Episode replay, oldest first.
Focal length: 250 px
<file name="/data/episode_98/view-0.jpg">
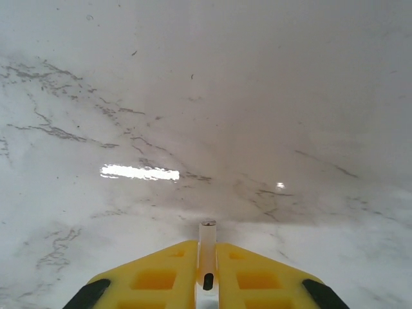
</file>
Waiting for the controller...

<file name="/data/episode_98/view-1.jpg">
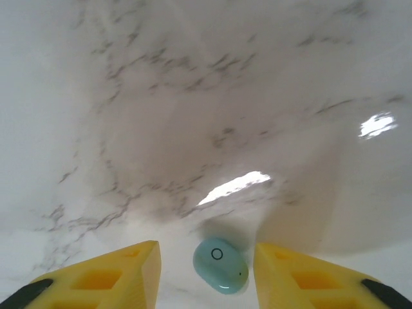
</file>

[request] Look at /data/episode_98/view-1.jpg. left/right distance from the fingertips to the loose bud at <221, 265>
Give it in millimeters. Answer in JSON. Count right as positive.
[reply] {"right_mm": 5}
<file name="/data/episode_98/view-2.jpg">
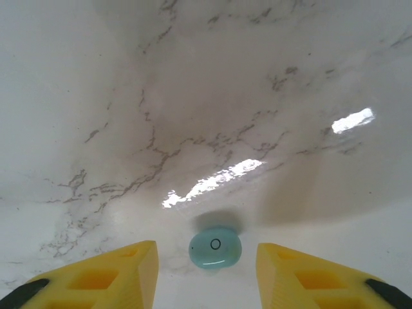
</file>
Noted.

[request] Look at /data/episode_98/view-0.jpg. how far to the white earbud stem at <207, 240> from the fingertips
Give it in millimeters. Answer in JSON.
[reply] {"estimate_mm": 7}
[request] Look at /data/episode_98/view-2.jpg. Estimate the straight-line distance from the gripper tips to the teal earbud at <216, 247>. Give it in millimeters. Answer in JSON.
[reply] {"estimate_mm": 8}
